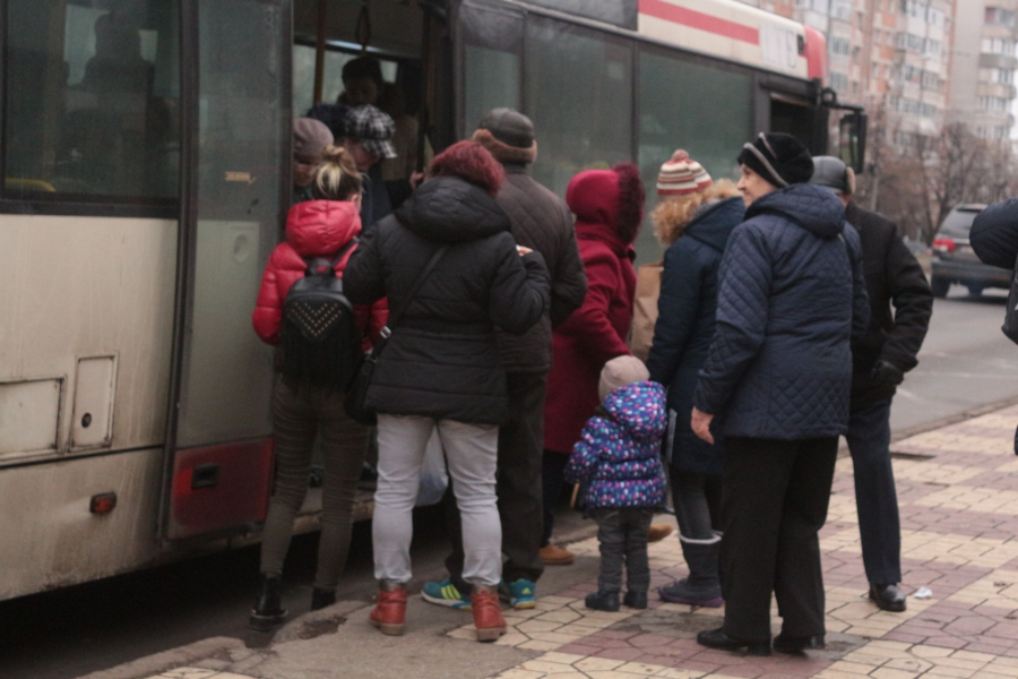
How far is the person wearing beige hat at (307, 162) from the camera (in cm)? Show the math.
Edge pixels: (306, 117), (306, 200)
True span ≈ 35.3 cm
Span in the image = 200 − 117 = 83 px
Focal length ≈ 1510 px
Depth = focal length × true span / span in the image = 1510 × 35.3 / 83 = 642.2 cm
